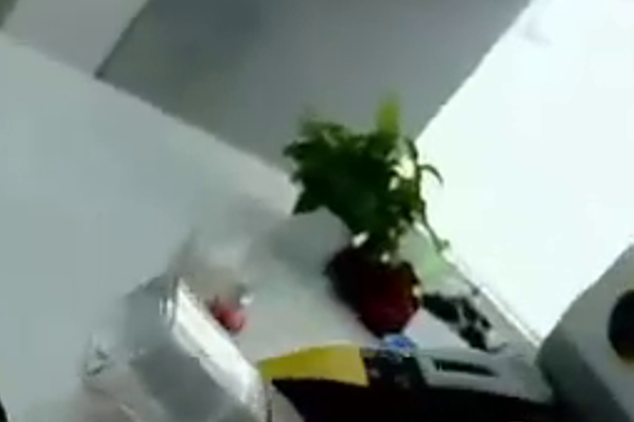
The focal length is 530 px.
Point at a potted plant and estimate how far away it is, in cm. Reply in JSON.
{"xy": [353, 173], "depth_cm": 109.4}
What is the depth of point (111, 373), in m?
0.111
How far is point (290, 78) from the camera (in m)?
2.897
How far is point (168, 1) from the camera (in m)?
3.453
